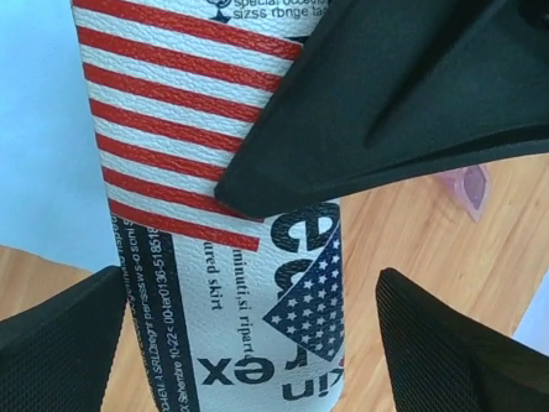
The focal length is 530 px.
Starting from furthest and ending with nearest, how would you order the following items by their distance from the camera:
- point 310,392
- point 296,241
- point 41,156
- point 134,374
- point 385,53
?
1. point 134,374
2. point 41,156
3. point 310,392
4. point 296,241
5. point 385,53

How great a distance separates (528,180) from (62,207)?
458mm

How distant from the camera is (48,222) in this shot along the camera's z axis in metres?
0.28

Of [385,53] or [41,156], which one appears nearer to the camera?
[385,53]

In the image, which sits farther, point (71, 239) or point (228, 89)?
point (71, 239)

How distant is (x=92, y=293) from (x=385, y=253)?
0.36 meters

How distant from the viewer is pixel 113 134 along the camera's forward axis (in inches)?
4.91

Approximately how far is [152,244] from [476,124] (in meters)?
0.08

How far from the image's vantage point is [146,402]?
36.3 cm

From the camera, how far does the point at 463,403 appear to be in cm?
8.4

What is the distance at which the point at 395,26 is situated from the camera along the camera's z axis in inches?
4.41

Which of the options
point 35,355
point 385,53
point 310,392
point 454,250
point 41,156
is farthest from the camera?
point 454,250

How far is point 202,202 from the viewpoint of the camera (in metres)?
0.13

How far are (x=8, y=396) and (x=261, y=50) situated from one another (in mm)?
82

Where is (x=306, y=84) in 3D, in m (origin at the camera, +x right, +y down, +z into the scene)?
(0.007, -0.026, 0.113)

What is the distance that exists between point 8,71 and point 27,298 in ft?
0.40

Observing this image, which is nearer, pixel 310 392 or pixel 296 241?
pixel 296 241

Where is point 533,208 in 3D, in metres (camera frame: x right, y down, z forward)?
(0.277, 0.003, 0.570)

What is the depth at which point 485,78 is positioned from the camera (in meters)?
0.12

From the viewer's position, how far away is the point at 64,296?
0.12m

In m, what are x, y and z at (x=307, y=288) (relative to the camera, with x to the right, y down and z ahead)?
(0.009, 0.022, 0.141)

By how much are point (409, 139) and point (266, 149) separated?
1.30 inches

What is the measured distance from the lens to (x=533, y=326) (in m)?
0.65
